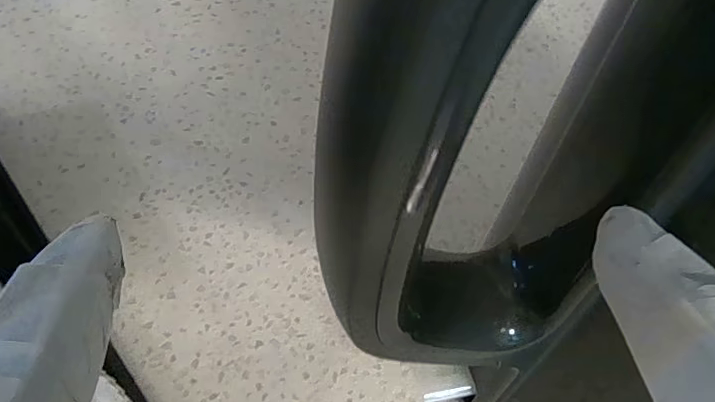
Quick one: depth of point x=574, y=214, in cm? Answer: 14.4cm.
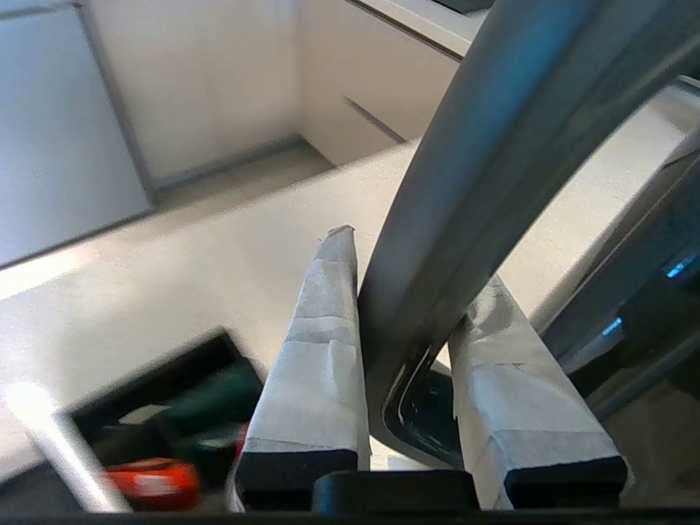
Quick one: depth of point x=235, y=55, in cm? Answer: 183.2cm.
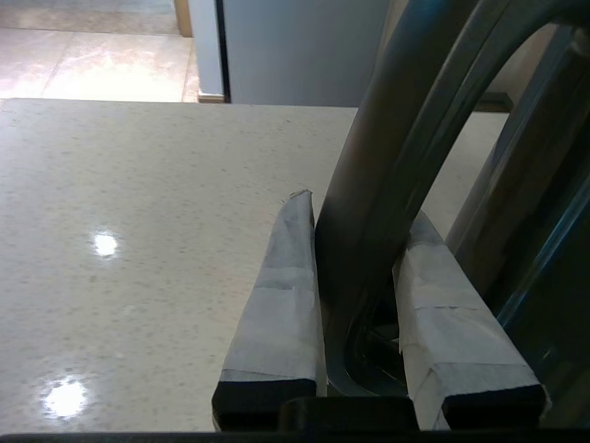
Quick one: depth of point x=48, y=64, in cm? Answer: 220.0cm.
